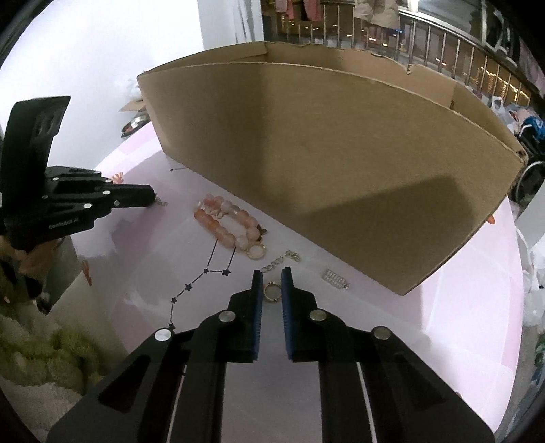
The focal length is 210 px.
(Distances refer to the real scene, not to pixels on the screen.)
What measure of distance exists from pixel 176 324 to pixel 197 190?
12.6 cm

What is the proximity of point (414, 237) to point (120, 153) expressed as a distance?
0.394m

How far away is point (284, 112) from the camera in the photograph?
3.32 inches

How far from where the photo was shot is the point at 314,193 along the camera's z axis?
0.369 ft

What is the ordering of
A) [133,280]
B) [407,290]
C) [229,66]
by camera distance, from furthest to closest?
[133,280], [407,290], [229,66]

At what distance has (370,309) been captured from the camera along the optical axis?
117 mm

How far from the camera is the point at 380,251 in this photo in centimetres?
10.7

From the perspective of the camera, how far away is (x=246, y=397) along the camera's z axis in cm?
9.1

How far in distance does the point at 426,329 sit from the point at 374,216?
0.095 metres

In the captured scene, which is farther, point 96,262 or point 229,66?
point 96,262

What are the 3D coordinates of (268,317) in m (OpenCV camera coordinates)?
(-0.001, 0.057, 0.121)

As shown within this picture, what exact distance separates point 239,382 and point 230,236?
0.103 m

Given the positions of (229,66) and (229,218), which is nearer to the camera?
(229,66)

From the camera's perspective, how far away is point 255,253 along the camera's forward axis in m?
0.148

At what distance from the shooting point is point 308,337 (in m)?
0.068

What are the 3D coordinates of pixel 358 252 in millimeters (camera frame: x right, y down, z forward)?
(55, 17, 122)

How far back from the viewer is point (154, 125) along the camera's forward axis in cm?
20.4
